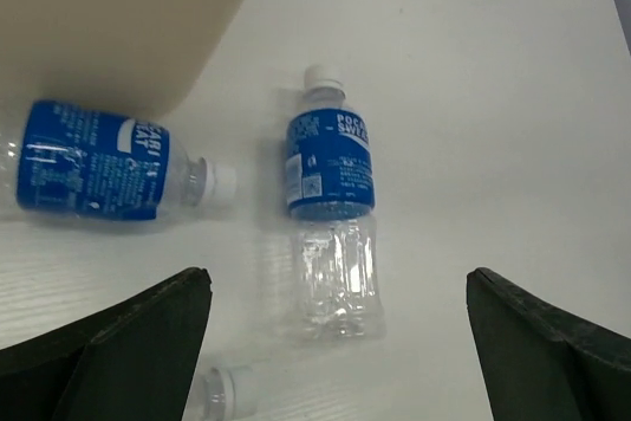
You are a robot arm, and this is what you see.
To close the sideways distance to the unlabelled bottle @ x=221, y=392, should the arm shift left or right as seen by the wrist camera?
a) left
b) right
a
Suppose the unlabelled bottle @ x=221, y=392 got nudged directly away from the blue-labelled bottle @ x=88, y=160. Would it move to the left or right in the image?
a) right
b) left
a
